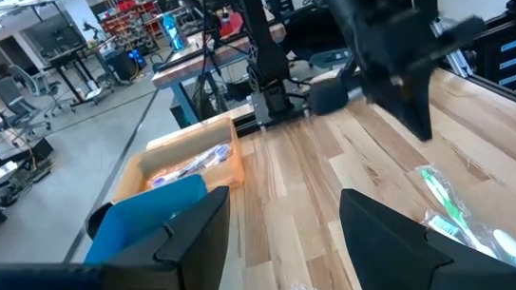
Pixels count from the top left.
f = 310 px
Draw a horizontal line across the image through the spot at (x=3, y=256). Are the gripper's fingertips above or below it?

In the image, the gripper's fingertips are above the spot at (x=3, y=256).

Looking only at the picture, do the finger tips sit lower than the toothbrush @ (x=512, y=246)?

No.

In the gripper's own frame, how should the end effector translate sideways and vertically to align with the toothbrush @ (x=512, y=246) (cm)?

Shift 24.6 cm right and 14.1 cm down.

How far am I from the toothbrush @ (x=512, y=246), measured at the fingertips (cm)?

It measures 32.7 cm.

